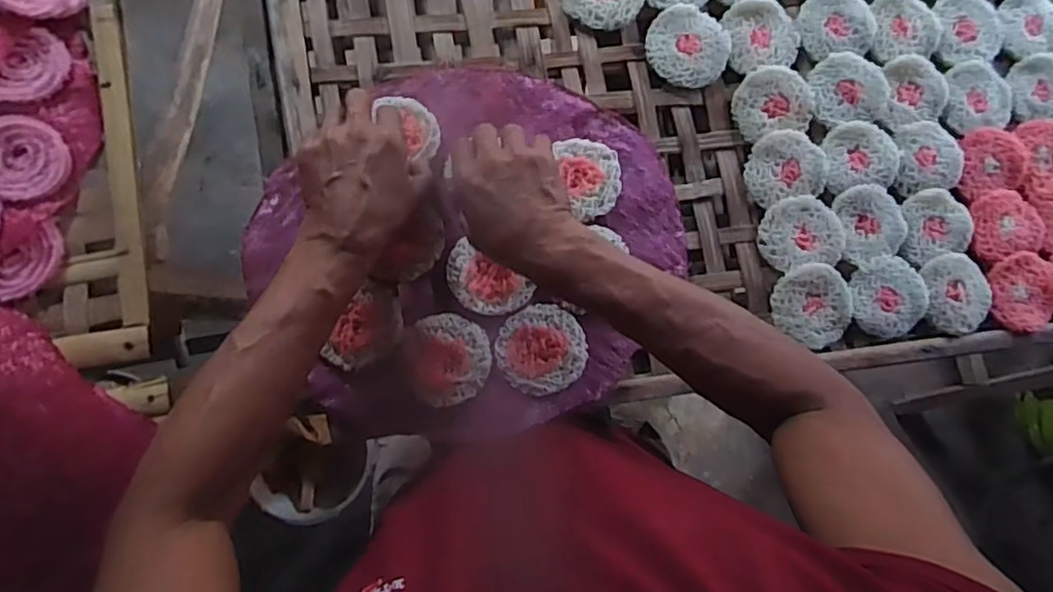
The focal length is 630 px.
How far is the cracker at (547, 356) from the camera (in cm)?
56.2
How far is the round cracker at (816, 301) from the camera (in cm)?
59.6
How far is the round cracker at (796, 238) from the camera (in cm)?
60.7
